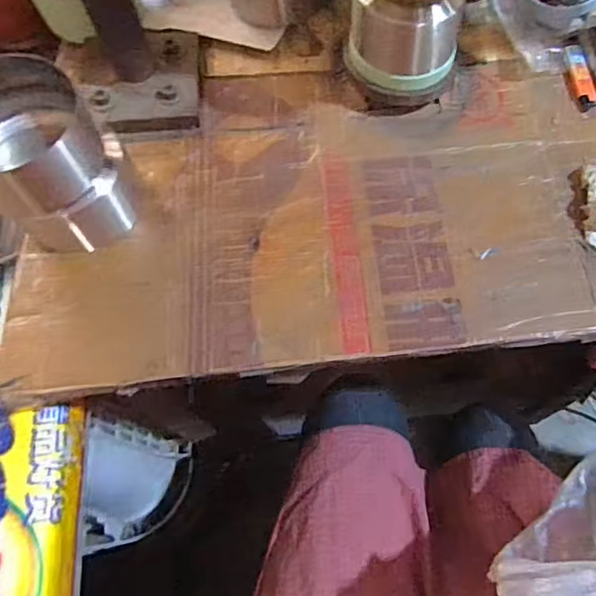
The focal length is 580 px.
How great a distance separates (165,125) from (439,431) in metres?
0.49

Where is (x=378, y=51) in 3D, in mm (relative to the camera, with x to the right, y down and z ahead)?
(76, -234, 515)

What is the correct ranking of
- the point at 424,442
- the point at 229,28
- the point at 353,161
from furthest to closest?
the point at 424,442, the point at 229,28, the point at 353,161

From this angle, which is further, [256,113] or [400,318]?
[256,113]

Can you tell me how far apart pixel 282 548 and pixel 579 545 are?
0.28 metres

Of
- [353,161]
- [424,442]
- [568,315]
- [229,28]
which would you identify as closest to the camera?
[568,315]

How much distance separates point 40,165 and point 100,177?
2.08 inches

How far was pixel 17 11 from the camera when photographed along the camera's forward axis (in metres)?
0.69

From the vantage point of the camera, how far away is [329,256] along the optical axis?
1.691 ft

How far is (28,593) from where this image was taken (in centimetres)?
48.9

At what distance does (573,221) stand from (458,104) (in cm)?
16.8

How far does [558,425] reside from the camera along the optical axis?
127.1 centimetres

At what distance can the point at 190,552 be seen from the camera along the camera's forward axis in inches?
42.94

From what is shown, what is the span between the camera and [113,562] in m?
1.04

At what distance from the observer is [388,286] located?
1.644 feet

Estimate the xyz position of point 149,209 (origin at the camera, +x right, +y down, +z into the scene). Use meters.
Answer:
(-0.133, -0.085, 0.545)

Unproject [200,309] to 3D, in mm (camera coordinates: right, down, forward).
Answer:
(-79, 6, 507)

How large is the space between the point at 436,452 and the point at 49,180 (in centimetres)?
54.4

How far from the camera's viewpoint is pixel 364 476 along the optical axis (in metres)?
0.61

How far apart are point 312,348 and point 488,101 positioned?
1.043ft

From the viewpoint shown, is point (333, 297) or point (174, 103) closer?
point (333, 297)

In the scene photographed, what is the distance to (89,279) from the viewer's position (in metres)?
0.53
